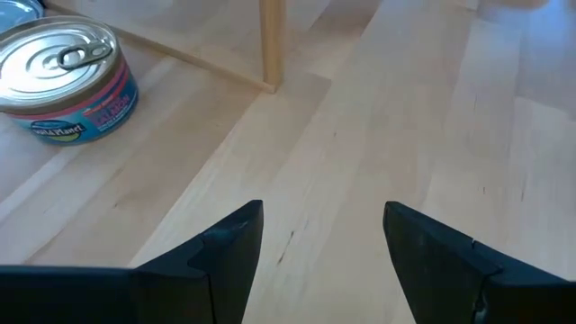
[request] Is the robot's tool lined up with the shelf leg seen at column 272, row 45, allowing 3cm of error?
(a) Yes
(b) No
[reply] b
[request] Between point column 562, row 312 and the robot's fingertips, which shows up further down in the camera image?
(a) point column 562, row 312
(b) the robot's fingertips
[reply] a
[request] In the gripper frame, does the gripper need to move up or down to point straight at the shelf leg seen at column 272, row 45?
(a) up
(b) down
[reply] a
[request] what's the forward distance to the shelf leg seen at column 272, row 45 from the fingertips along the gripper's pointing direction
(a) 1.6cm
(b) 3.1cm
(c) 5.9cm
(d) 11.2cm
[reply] d
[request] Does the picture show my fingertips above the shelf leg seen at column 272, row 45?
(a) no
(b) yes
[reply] a
